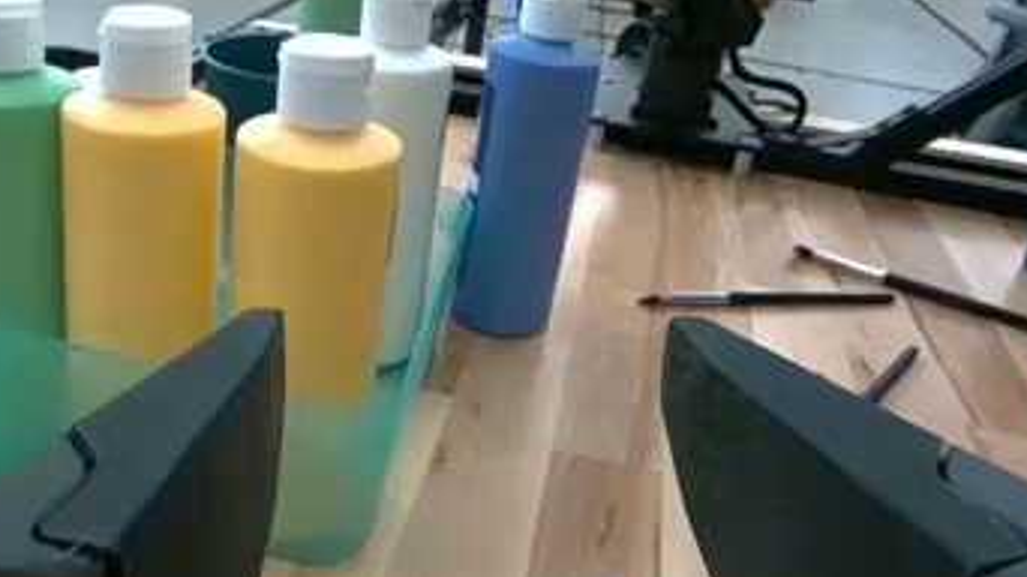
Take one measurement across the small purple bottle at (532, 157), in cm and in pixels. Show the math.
Physical size ≈ 4.5 cm
Edges: (479, 148), (576, 165)
Size in pixels = √((576 - 479)² + (165 - 148)²) = 98 px
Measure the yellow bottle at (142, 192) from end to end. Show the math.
Physical size ≈ 11.2 cm
Edges: (142, 7), (142, 359)
Size in pixels = 359 - 7 = 352 px
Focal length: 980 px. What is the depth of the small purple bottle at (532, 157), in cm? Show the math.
Distance = focal length × physical size / size in pixels = 980 × 4.5 / 98 = 45.0 cm
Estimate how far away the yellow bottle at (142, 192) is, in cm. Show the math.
Distance = focal length × physical size / size in pixels = 980 × 11.2 / 352 = 31.2 cm
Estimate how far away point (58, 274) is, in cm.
32.8
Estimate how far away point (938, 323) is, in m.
0.546
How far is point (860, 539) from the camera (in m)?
0.069
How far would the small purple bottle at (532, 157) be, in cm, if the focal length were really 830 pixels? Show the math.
Distance = focal length × physical size / size in pixels = 830 × 4.5 / 98 = 38.1 cm
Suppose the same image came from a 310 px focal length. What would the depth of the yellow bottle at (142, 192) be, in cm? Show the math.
Distance = focal length × physical size / size in pixels = 310 × 11.2 / 352 = 9.9 cm
